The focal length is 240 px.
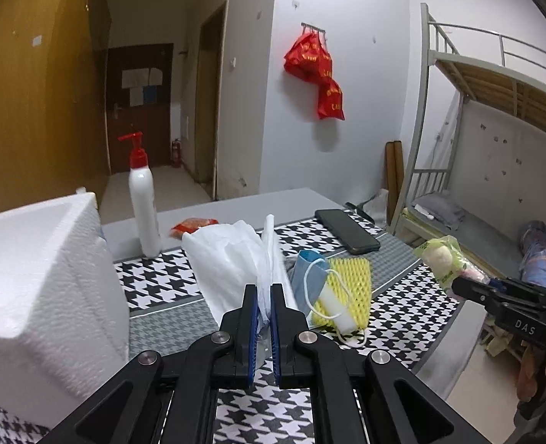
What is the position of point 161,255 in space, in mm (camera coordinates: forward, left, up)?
(364, 187, -56)

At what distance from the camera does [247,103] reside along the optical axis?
1458mm

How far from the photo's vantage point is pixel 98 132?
7.256ft

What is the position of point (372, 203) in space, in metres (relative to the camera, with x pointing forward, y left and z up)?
(1.998, -0.902, 0.166)

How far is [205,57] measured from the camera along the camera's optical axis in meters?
2.144

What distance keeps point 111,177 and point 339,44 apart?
11.144 ft

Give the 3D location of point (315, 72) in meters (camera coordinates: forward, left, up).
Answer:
(1.213, -0.268, 0.905)

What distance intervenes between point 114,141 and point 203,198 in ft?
6.549

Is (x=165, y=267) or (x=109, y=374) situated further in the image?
(x=165, y=267)

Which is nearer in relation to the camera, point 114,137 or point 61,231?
point 61,231

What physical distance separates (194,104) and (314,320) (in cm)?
288.9

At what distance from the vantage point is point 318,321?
265mm

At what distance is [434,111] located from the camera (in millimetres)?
1699

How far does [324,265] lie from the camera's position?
237 mm

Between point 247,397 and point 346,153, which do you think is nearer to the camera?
point 247,397

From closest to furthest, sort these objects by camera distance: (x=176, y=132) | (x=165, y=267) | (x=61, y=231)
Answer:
(x=61, y=231) < (x=165, y=267) < (x=176, y=132)

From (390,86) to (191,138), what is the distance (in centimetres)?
238.1

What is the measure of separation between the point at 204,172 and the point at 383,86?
2.221 metres

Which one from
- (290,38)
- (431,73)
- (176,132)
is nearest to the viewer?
(290,38)

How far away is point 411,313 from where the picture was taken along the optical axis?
29.0 cm

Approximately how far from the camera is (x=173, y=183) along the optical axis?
280.7 centimetres

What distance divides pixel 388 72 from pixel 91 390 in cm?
246.1

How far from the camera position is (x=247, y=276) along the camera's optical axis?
0.429 ft
